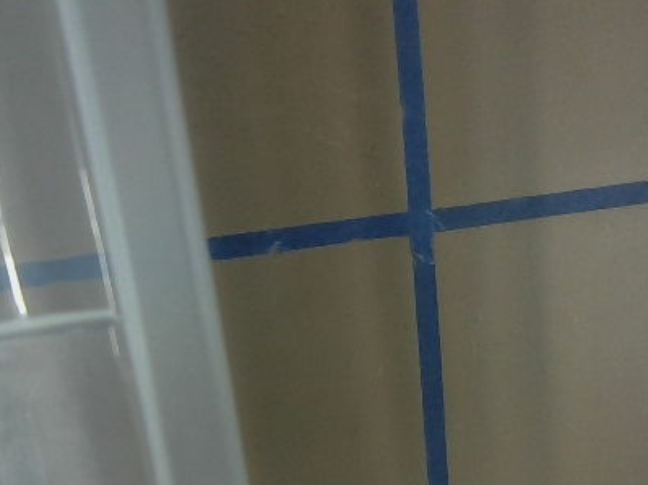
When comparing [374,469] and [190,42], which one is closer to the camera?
[190,42]

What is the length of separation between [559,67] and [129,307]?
201 mm

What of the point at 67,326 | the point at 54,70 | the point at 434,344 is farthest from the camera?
the point at 434,344

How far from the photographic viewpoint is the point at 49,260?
0.301 m

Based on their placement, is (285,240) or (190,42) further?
(285,240)

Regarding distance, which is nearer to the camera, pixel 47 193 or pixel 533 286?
pixel 47 193

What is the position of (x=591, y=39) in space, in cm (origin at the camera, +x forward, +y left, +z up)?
(31.1, -10.9, 8.3)

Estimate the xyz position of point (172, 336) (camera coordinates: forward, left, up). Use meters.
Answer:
(0.315, 0.063, -0.039)

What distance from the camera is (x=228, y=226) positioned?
30.8 cm

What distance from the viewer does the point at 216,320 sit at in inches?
12.43

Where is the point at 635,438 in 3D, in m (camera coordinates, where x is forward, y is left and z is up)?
(0.356, -0.151, -0.095)

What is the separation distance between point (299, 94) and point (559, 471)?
21.5 centimetres

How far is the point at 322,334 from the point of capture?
0.323 m

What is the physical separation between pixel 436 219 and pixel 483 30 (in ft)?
0.255

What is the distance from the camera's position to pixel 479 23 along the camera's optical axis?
0.304 meters

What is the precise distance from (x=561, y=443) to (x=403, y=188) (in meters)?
0.147

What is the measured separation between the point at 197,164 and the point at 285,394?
0.106 meters

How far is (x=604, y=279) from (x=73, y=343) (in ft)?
0.758

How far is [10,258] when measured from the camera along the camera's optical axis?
299 mm

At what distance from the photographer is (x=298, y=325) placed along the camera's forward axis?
32.1 centimetres

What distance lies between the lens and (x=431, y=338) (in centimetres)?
33.1

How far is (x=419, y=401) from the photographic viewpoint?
0.337 m

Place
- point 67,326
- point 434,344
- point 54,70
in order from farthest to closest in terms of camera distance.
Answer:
point 434,344 > point 67,326 > point 54,70
